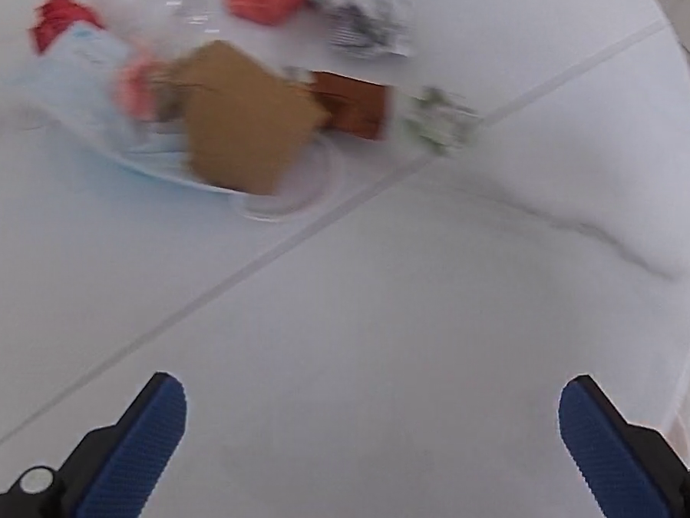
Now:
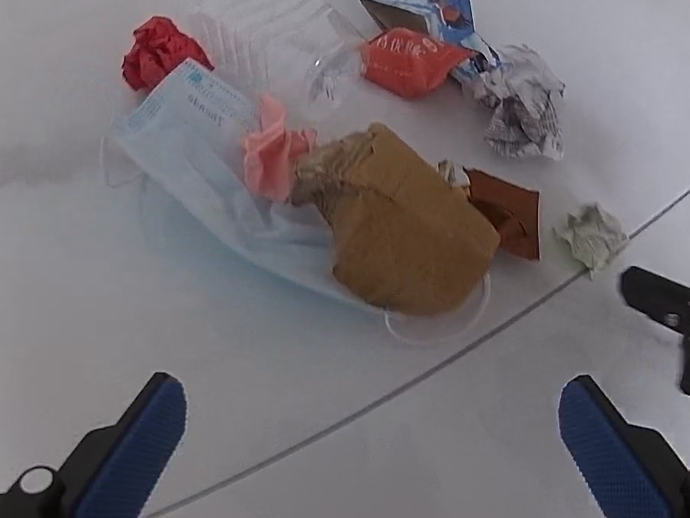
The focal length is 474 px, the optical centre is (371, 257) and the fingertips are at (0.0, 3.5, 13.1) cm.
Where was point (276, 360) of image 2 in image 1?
[150, 249]
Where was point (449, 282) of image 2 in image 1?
[273, 155]
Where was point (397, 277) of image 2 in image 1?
[232, 157]
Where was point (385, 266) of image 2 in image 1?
[222, 150]
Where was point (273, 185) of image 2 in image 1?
[145, 108]
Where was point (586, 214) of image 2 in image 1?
[432, 95]
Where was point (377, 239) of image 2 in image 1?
[211, 127]
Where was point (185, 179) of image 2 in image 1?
[74, 113]
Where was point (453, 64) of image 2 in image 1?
out of view
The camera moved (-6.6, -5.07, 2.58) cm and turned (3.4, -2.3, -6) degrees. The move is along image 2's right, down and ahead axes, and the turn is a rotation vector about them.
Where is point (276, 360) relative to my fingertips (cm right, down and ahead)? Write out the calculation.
Match in image 1: (150, 249)
Lens distortion: large, but it has little effect on this depth
Without the rotation = (150, 249) rotated by (-3.4, 2.3, 6) degrees = (173, 255)
Parallax in y = 255 - 360 = -105 px
Pixels from centre = 255 - 257 = -2 px
Depth = (focal length × move down - pixels from centre × move ahead) / parallax = (474 × (-5.07) - (-2) × 2.58) / (-105) = (-2403.18 - (-5.16)) / (-105) = -2398.02 / (-105) = 22.8 cm
Right of the camera ≈ -4.7 cm
Down from the camera ≈ 5.1 cm
From the fingertips = (right, down, depth) - fingertips = (-4.7, 5.1, 22.8) - (0.0, 3.5, 13.1) = (-4.7, 1.6, 9.7) cm
Between the fingers? no
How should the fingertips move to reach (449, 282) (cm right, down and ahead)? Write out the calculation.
Match in image 1: (273, 155)
Lens distortion: small
Without the rotation = (273, 155) rotated by (-3.4, 2.3, 6) degrees = (303, 176)
Parallax in x = 303 - 449 = -146 px
Pixels from centre = 303 - 371 = -68 px
Depth = (focal length × move right - pixels from centre × move ahead) / parallax = (474 × (-6.6) - (-68) × 2.58) / (-146) = (-3128.4 - (-175.44)) / (-146) = -2952.96 / (-146) = 20.2 cm
Right of the camera = (x - centre x) × depth / focal length = (449 - 371) × 20.2 / 474 = 3.3 cm
Down from the camera = (y - centre y) × depth / focal length = (282 - 257) × 20.2 / 474 = 1.1 cm
From the fingertips = (right, down, depth) - fingertips = (3.3, 1.1, 20.2) - (0.0, 3.5, 13.1) = (3.3, -2.4, 7.1) cm
Between the fingers? no
